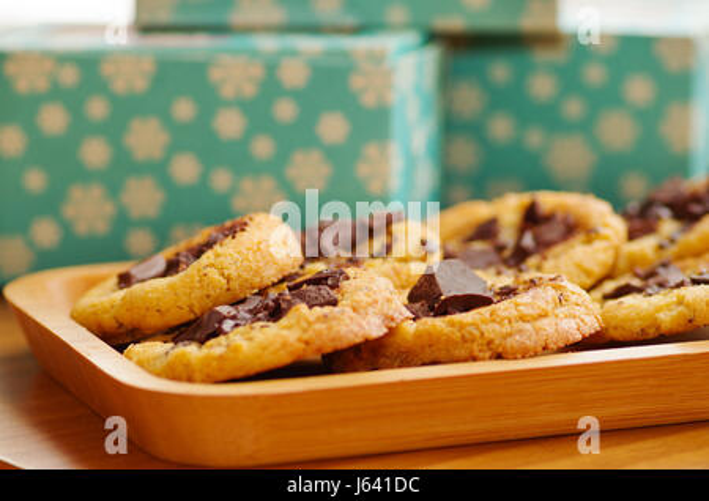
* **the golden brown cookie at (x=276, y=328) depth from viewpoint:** 38.1 centimetres
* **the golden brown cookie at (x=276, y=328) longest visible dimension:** 7.6 centimetres
